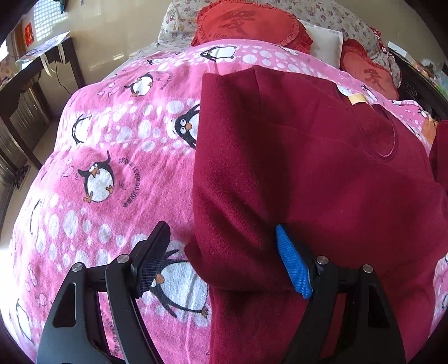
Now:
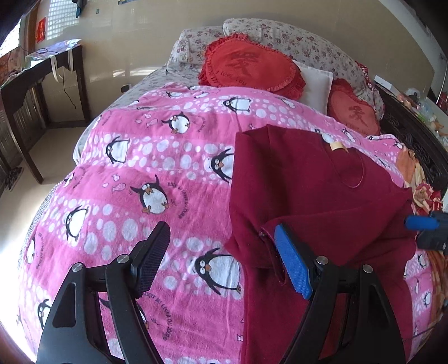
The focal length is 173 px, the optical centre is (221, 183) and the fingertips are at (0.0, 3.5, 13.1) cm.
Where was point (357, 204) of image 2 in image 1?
[392, 181]
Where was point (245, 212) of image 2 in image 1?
[215, 197]
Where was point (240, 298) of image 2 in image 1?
[206, 324]
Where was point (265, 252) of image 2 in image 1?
[242, 264]
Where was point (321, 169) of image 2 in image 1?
[341, 127]
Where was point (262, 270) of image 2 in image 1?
[239, 293]
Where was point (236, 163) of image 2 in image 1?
[202, 120]
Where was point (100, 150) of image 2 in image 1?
[68, 133]
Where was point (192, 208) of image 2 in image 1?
[143, 191]
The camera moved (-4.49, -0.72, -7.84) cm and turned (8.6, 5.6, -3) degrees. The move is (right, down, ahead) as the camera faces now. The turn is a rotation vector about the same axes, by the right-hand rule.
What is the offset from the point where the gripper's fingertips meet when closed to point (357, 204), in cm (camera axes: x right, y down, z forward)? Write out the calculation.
Match in image 1: (392, 181)
Lens distortion: too large to triangulate
Depth: about 22.0 cm
Right of the camera: about 22.6 cm
Down from the camera: about 3.5 cm
From the fingertips = (right, down, depth) - fingertips = (22.6, 3.5, 22.0) - (0.0, 3.5, 13.1) = (22.6, 0.0, 8.9) cm
Is that point where the fingertips would close? no
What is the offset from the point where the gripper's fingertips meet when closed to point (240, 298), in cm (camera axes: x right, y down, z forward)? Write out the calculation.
Match in image 1: (206, 324)
Lens distortion: too large to triangulate
Depth: about 15.4 cm
Right of the camera: about 1.9 cm
Down from the camera: about 12.2 cm
From the fingertips = (right, down, depth) - fingertips = (1.9, 12.2, 15.4) - (0.0, 3.5, 13.1) = (1.9, 8.7, 2.3) cm
Is that point where the fingertips would close? no
